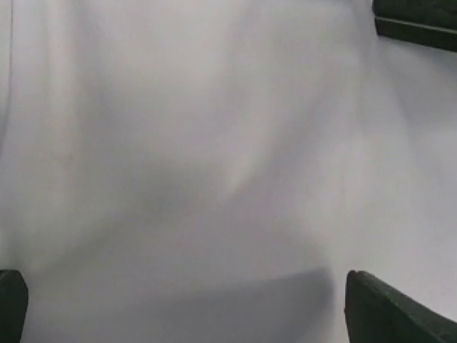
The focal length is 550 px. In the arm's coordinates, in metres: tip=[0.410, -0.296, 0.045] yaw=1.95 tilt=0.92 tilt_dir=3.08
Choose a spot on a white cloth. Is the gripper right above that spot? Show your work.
White cloth: pixel (180, 132)
Spot straight below the gripper: (160, 275)
Error right in the image: about 0.007 m
Error up in the image: about 0.041 m
Image right, in the arm's axes = (cos(yaw), sin(yaw)) = (cos(1.95), sin(1.95)) = (-0.370, 0.929)
Image up, in the arm's axes = (-sin(yaw), cos(yaw)) = (-0.929, -0.370)
Move = error right * image right + error up * image up = 0.007 * (-0.370, 0.929) + 0.041 * (-0.929, -0.370) = (-0.041, -0.009) m
Target = tip + move = (0.410, -0.296) + (-0.041, -0.009) = (0.369, -0.305) m
Length of the move = sqrt((-0.041)^2 + (-0.009)^2) = 0.042 m
Lined up (within 0.02 m)? 0.042 >= 0.02, so no
